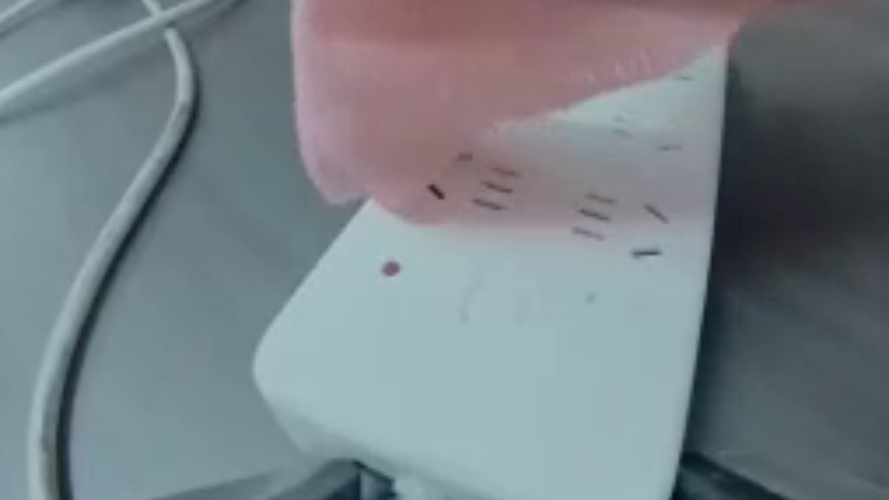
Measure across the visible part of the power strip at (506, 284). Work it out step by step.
Real size: about 8.5 cm
Opposite edges: (322, 256), (703, 314)
Size in pixels = sqrt((703 - 322)^2 + (314 - 256)^2) = 385 px
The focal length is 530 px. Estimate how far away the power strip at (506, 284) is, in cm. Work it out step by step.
Depth = focal length * real size / size in pixels = 530 * 8.5 / 385 = 11.7 cm
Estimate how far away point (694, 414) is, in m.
0.12
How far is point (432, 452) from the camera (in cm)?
8.7
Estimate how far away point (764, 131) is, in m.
0.21
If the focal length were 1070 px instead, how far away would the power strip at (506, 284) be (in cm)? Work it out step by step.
Depth = focal length * real size / size in pixels = 1070 * 8.5 / 385 = 23.6 cm
